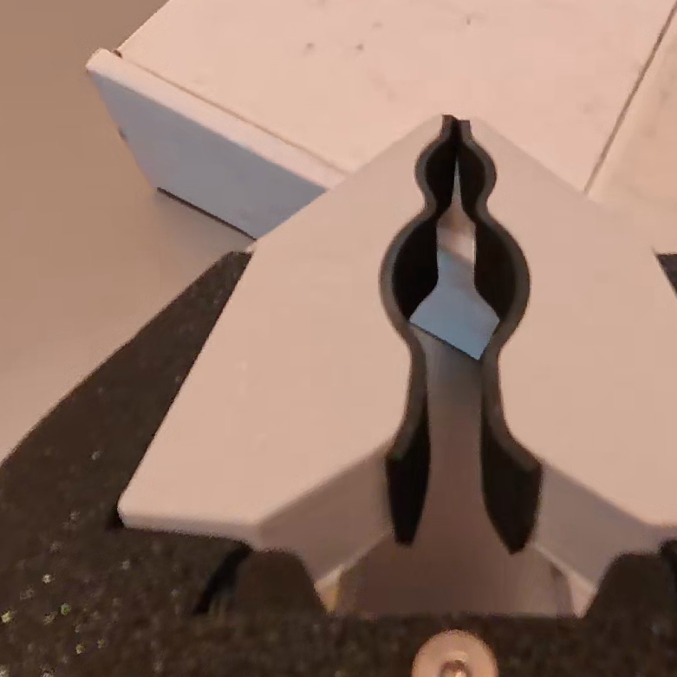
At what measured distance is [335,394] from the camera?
8.0 cm

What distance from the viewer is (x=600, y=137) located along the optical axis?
14.7cm

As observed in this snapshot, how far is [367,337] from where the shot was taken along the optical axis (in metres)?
0.09

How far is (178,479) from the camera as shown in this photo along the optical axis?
0.07 meters

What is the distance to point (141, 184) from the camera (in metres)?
0.20

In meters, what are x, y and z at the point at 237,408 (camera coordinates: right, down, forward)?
(-0.010, 0.006, 0.081)

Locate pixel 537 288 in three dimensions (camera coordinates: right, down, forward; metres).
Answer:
(0.026, -0.007, 0.089)

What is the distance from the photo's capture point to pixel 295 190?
15.1 cm

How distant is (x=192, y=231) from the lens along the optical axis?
198mm

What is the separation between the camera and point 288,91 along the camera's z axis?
5.93 inches

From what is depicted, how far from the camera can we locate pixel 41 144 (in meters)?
0.21
